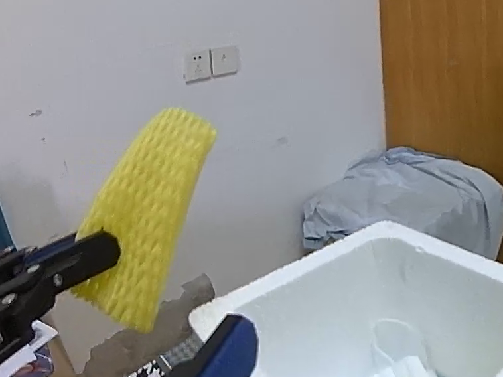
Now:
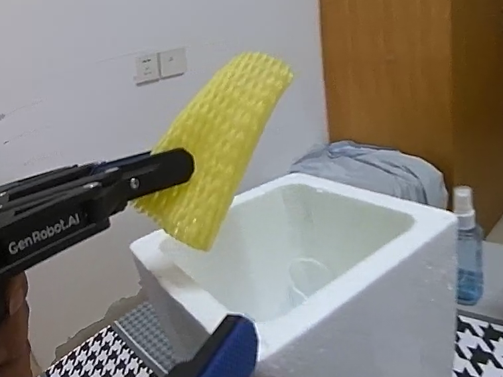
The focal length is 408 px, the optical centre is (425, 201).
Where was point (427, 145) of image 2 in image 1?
[491, 157]
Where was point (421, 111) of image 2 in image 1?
[484, 121]
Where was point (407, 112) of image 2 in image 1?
[469, 121]
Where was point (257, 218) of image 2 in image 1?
[341, 279]
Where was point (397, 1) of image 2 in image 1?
[462, 5]
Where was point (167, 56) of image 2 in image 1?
[219, 53]
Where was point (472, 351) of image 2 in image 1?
out of view
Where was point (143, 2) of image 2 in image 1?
out of view
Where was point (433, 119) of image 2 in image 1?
[497, 130]
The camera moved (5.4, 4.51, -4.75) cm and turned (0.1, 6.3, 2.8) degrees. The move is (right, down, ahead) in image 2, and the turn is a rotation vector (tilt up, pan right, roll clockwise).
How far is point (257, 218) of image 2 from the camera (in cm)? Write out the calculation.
In image 1: (341, 279)
Lens distortion: too large to triangulate
Depth ≈ 32.2 cm
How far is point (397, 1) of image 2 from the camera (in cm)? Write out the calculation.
In image 1: (462, 5)
Lens distortion: too large to triangulate
Depth ≈ 136.1 cm
